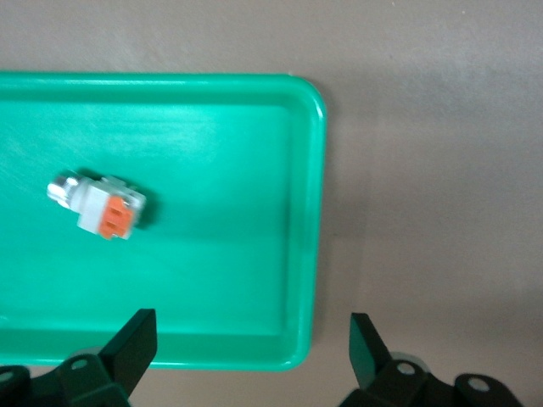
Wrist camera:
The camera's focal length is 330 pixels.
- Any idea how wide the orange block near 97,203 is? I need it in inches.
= 1.7
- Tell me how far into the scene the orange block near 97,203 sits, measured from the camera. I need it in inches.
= 9.3
